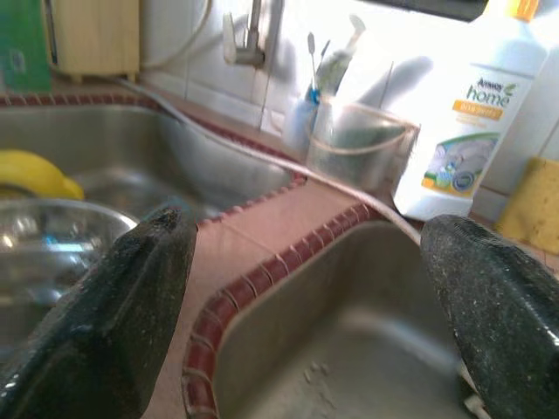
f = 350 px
Prompt: Depth of the surface at 530,83 from the viewer?
A. 19.7 cm
B. 30.8 cm
C. 48.1 cm
D. 12.6 cm
Response: B

Prompt: What's the distance to the surface at 88,20 from the camera position?
A. 29.6 cm
B. 57.7 cm
C. 15.1 cm
D. 112.6 cm
Response: B

Prompt: Determine whether the surface at 363,309 or the surface at 273,360 is closer to the camera.
A. the surface at 363,309
B. the surface at 273,360
Response: B

Prompt: Between the surface at 530,83 and the surface at 273,360, how far is it?
A. 33.8 cm
B. 146.0 cm
C. 70.2 cm
Response: A

Prompt: What distance separates the surface at 523,206 from the camera?
A. 36.8 cm
B. 71.9 cm
Response: A

Prompt: What distance separates the surface at 486,153 from the camera?
A. 17.8 cm
B. 33.7 cm
C. 5.0 cm
D. 9.4 cm
Response: B

Prompt: Depth to the surface at 449,181, please.
A. 35.2 cm
B. 16.5 cm
Response: A

